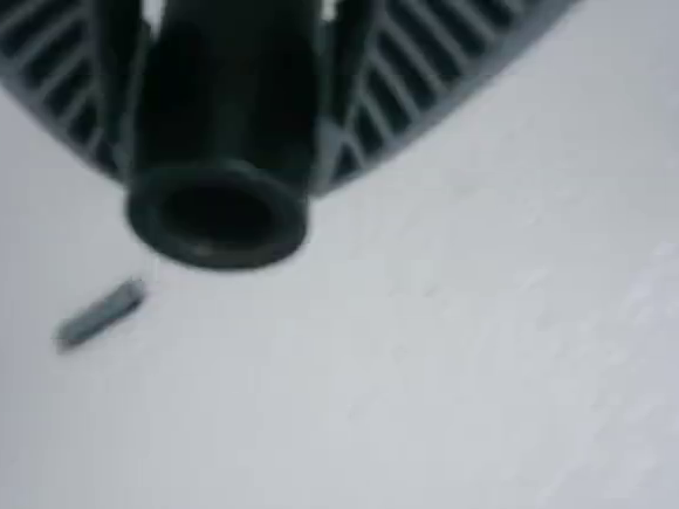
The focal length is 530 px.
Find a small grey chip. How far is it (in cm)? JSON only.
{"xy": [117, 304], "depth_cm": 25.5}
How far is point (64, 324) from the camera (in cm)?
25.2
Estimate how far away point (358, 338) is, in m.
0.284
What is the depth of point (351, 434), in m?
0.289
